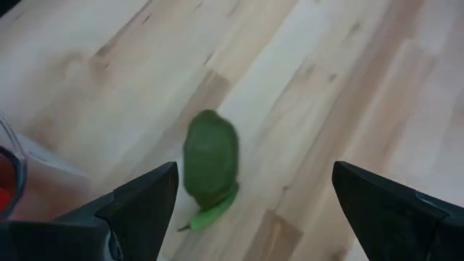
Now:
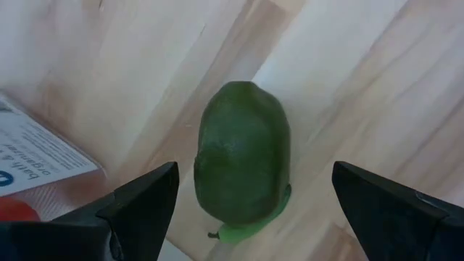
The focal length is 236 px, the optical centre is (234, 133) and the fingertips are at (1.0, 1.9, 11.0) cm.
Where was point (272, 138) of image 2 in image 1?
[230, 144]
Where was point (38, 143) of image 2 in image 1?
[37, 155]
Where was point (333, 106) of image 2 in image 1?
[257, 135]
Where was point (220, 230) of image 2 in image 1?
[192, 218]
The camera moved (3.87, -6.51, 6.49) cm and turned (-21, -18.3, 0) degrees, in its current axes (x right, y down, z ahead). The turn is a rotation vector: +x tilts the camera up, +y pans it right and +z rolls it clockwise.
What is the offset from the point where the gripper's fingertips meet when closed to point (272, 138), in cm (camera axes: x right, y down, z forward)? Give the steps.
Same point in image 1: (230, 144)
Lens distortion: small
Corrected for the turn = (230, 144) rotated by (21, 18.3, 0) degrees = (310, 52)
Disparity in y = 52 - 138 = -86 px
Pixels from centre = 52 - 133 = -81 px
Depth = (focal length · move down - pixels from centre · move ahead) / disparity = (236 · (-6.51) - (-81) · 6.49) / (-86) = (-1536.36 - (-525.69)) / (-86) = -1010.67 / (-86) = 11.8 cm
Right of the camera = (x - centre x) · depth / focal length = (272 - 234) · 11.8 / 236 = 1.9 cm
Down from the camera = (y - centre y) · depth / focal length = (138 - 133) · 11.8 / 236 = 0.2 cm
Offset = (right, down, depth) - fingertips = (1.9, 0.2, 11.8) - (1.0, 1.9, 11.0) = (0.9, -1.7, 0.8) cm
Between the fingers? maybe
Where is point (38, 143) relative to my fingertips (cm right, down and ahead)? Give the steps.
Same point in image 1: (37, 155)
Lens distortion: small
Corrected for the turn = (37, 155) rotated by (21, 18.3, 0) degrees = (137, 70)
Disparity in x = 137 - 38 = 99 px
Pixels from centre = 137 - 234 = -97 px
Depth = (focal length · move right - pixels from centre · move ahead) / disparity = (236 · 3.87 - (-97) · 6.49) / 99 = (913.32 - (-629.53)) / 99 = 1542.85 / 99 = 15.6 cm
Right of the camera ≈ -13.2 cm
Down from the camera ≈ 0.7 cm
Offset = (right, down, depth) - fingertips = (-13.2, 0.7, 15.6) - (1.0, 1.9, 11.0) = (-14.2, -1.2, 4.6) cm
Between the fingers? no
